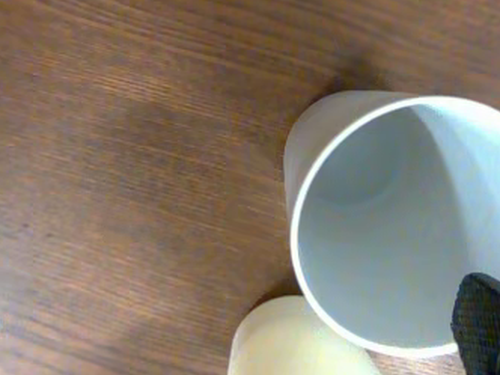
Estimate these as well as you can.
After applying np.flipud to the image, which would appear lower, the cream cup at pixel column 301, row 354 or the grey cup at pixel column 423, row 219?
The grey cup
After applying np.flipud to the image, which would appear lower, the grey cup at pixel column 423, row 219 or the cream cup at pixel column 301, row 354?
The grey cup
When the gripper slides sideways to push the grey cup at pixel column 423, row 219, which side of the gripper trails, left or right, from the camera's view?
Left
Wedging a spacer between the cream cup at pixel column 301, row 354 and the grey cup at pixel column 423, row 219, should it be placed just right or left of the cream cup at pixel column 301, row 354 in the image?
Right
